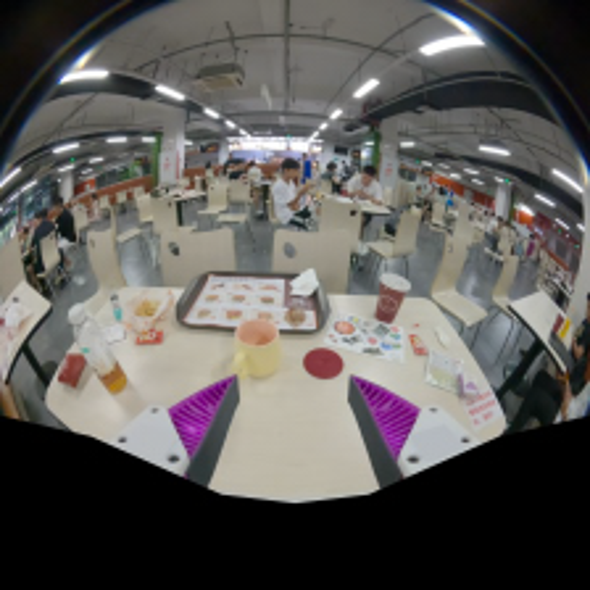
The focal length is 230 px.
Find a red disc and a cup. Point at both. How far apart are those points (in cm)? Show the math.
Red disc: at (322, 364), depth ≈ 49.7 cm
Cup: at (254, 335), depth ≈ 48.5 cm
Difference across the image ≈ 16.4 cm
Depth difference = 49.7 - 48.5 = 1.2 cm
Total distance = sqrt(difference across the image^2 + depth difference^2) = sqrt(16.4^2 + 1.2^2) = 16.4 cm
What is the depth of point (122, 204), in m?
5.238
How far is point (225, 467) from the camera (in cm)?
28.0
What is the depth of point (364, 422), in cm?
10.6
